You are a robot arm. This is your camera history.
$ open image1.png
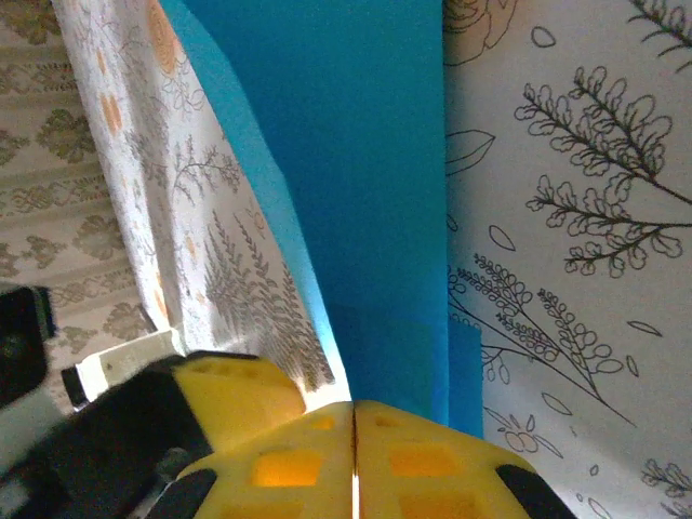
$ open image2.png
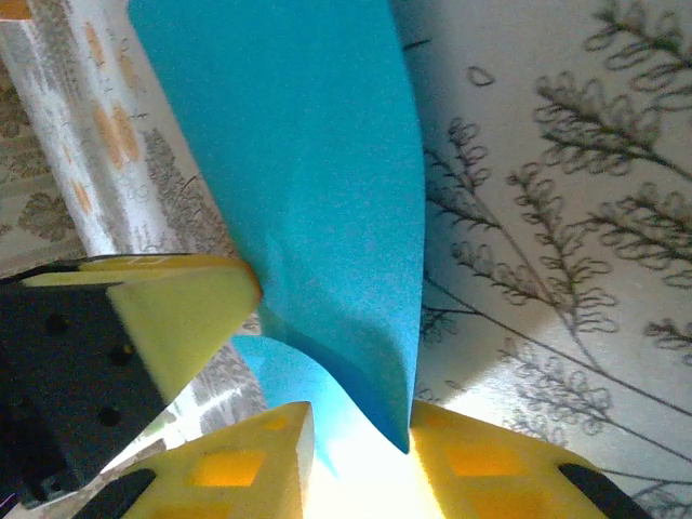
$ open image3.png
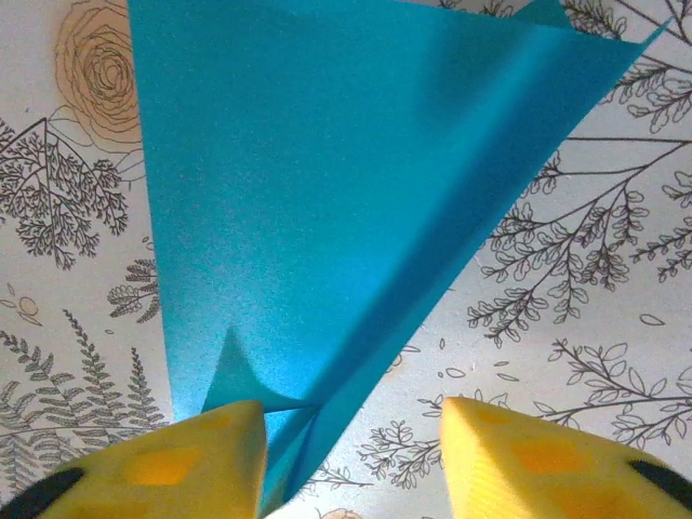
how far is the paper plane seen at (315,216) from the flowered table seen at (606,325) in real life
roughly 7.9 cm
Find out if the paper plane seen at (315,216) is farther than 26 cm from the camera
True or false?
false
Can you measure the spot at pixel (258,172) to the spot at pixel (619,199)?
roughly 8.8 cm
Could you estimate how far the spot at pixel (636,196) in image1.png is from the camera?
roughly 6.5 cm
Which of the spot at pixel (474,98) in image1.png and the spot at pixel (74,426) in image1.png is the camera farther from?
the spot at pixel (74,426) in image1.png
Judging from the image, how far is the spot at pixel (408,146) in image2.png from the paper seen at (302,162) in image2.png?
roughly 3.1 cm
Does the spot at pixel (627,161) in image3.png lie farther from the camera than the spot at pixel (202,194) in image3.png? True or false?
false
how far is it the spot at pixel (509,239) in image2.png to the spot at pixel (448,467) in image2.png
roughly 3.6 cm
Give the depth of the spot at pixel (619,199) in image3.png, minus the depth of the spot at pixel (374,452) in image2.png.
-2.7 cm
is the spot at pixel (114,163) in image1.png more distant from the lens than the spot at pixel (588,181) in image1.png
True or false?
true
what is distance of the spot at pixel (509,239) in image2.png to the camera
roughly 6.6 cm
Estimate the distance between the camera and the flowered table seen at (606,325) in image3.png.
roughly 10.6 cm
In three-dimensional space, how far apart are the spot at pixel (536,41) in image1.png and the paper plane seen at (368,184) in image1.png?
roughly 3.8 cm
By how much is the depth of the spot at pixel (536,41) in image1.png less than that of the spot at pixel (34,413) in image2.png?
4.4 cm
